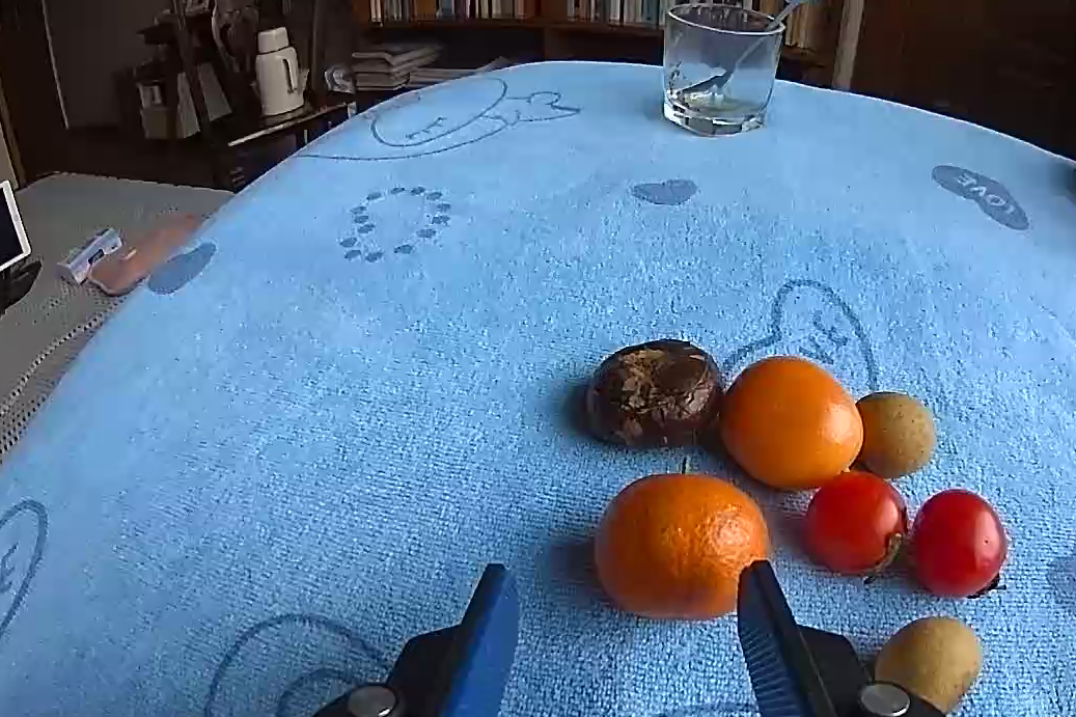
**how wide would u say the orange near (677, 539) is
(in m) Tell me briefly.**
Looks like 0.04 meters.

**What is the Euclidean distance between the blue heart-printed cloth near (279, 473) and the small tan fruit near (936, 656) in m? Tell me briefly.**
Estimated: 0.18 meters.

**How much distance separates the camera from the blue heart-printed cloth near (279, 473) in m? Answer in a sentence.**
It's about 0.17 meters away.

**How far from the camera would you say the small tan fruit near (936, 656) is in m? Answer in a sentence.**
The depth is 0.13 meters.

